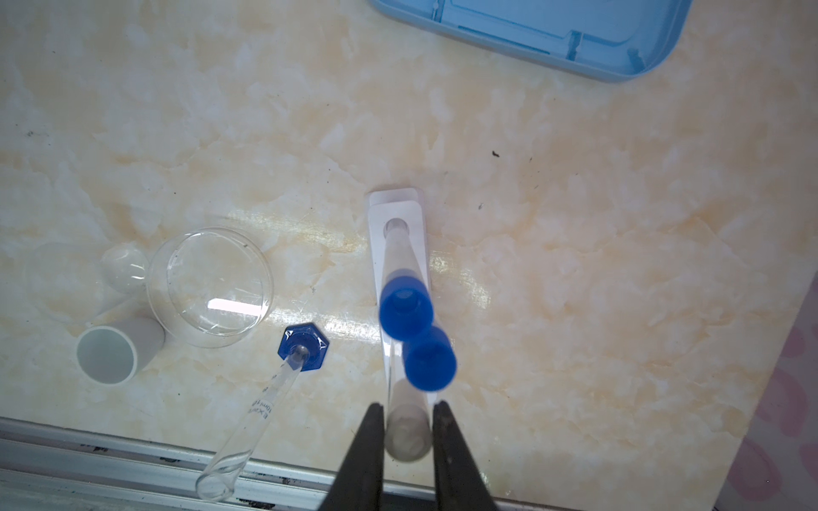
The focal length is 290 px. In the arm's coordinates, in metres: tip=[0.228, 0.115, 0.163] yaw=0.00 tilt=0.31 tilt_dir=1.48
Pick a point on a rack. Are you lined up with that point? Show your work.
Rack: pixel (376, 211)
Where the gripper would land: (403, 420)
Offset right in the image ≈ -0.014 m
Offset up in the image ≈ 0.062 m
Image right, in the arm's axes = (cos(yaw), sin(yaw)) = (cos(0.00), sin(0.00)) = (1.000, 0.000)
Image up, in the arm's axes = (-sin(yaw), cos(yaw)) = (0.000, 1.000)
Move = offset right × image right + offset up × image up = -0.014 × (1.000, 0.000) + 0.062 × (0.000, 1.000) = (-0.014, 0.062) m
New position = tip + move = (0.228, 0.115) + (-0.014, 0.062) = (0.214, 0.177) m
Length of the move = √((-0.014)² + 0.062²) = 0.064 m
Lined up (within 0.02 m)? 0.064 ≥ 0.02, so no
